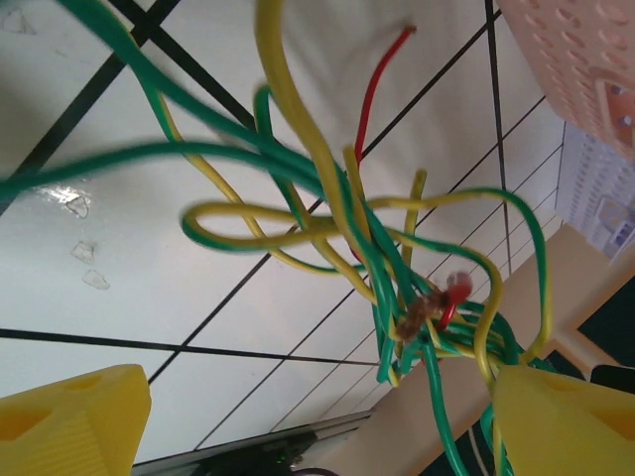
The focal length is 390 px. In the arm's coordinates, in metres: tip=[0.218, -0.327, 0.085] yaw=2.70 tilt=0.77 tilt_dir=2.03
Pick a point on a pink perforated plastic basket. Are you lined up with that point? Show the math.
Pink perforated plastic basket: pixel (576, 44)
Spot straight below the gripper: (186, 201)
Gap right in the image ≈ 0.130 m
Gap up in the image ≈ 0.032 m
Image right, in the arm's axes = (cos(yaw), sin(yaw)) = (cos(2.70), sin(2.70)) = (-0.904, 0.427)
Image up, in the arm's axes = (-sin(yaw), cos(yaw)) = (-0.427, -0.904)
Move = gap right × image right + gap up × image up = 0.130 × (-0.904, 0.427) + 0.032 × (-0.427, -0.904) = (-0.131, 0.027) m
Target = tip + move = (0.218, -0.327) + (-0.131, 0.027) = (0.087, -0.300) m
Length of the move = √((-0.131)² + 0.027²) = 0.134 m
Lined up (within 0.02 m)? 0.134 ≥ 0.02, so no
